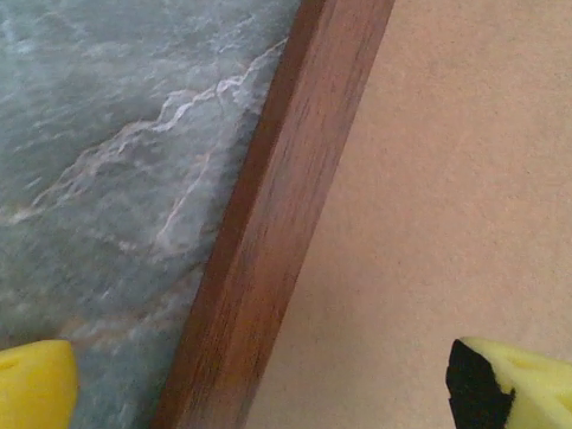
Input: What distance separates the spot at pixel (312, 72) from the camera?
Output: 9.3cm
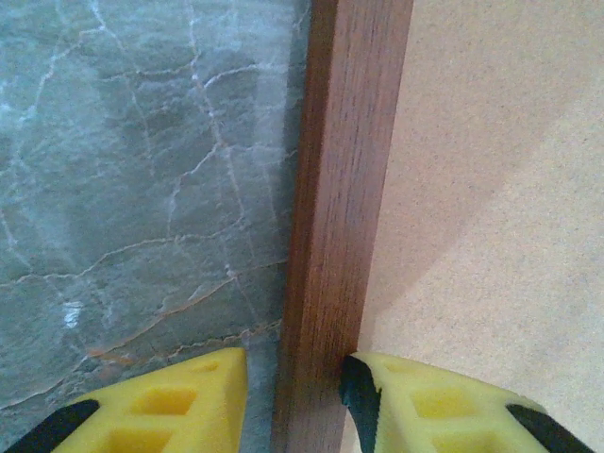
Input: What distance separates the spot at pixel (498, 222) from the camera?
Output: 10.8cm
